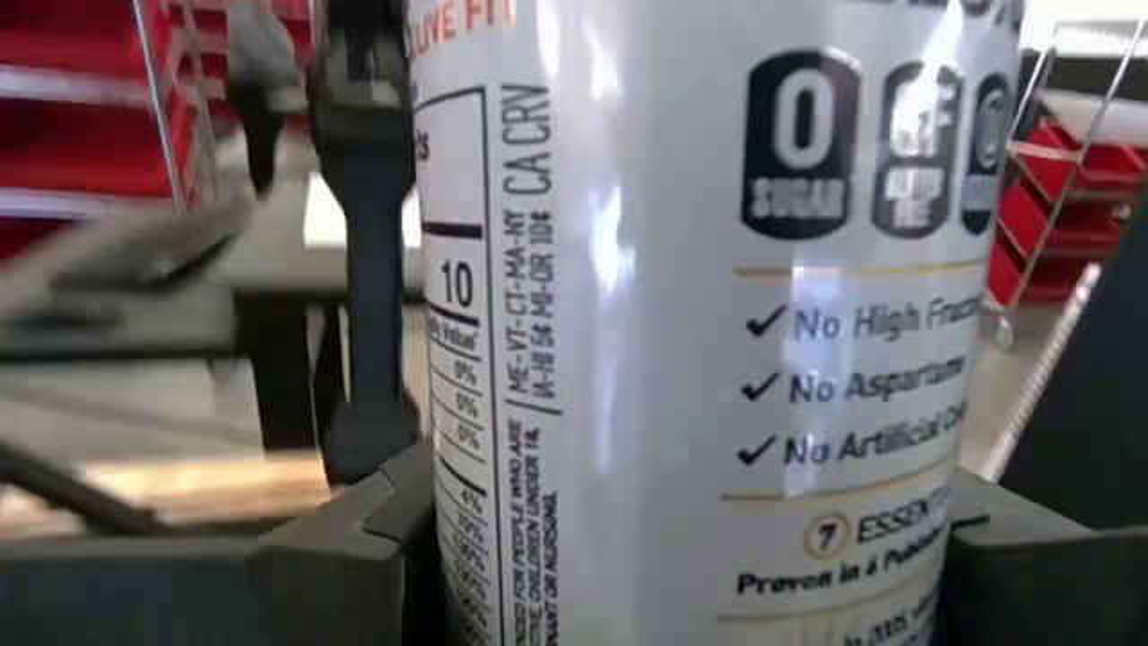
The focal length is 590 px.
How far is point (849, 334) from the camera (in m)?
0.05
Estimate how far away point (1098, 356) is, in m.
0.72
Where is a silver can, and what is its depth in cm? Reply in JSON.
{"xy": [718, 305], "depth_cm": 4.4}
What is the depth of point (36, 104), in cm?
193.2
